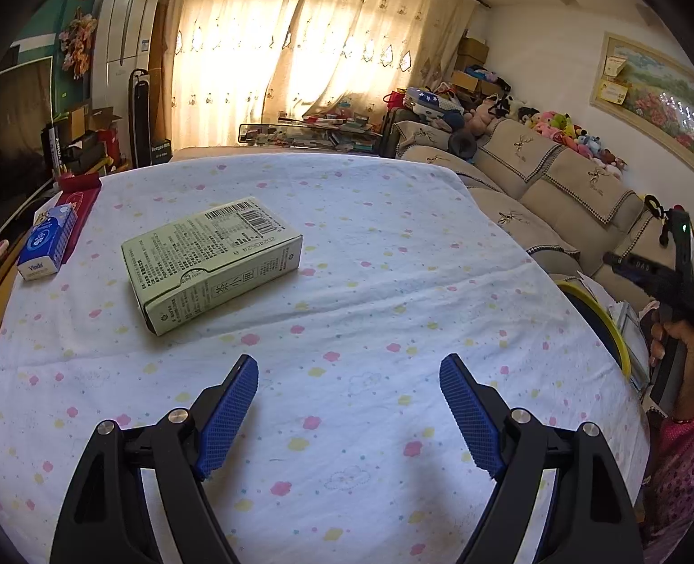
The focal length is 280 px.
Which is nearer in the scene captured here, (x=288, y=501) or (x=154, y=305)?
(x=288, y=501)

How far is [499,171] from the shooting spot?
1689mm

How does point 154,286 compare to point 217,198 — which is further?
point 217,198

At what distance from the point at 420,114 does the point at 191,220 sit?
2.330m

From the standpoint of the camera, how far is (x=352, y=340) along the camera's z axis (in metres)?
0.170

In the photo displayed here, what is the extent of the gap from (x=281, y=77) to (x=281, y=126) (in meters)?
0.542

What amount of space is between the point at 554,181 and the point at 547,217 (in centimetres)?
27.0

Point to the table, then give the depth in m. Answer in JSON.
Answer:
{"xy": [393, 272], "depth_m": 0.229}

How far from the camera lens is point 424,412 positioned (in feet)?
0.465

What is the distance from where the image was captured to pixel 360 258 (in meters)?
0.233

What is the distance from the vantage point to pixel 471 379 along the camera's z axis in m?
0.091

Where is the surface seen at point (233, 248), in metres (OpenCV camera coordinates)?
(-0.072, -0.022, 0.166)

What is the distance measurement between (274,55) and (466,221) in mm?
2583

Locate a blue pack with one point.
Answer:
(47, 249)

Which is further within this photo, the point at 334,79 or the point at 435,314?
the point at 334,79

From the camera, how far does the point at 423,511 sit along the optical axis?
0.323 feet

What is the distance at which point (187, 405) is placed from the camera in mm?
115

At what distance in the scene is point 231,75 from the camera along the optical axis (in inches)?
72.00

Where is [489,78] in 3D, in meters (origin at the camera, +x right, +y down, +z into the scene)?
(1.264, -1.823, 1.727)
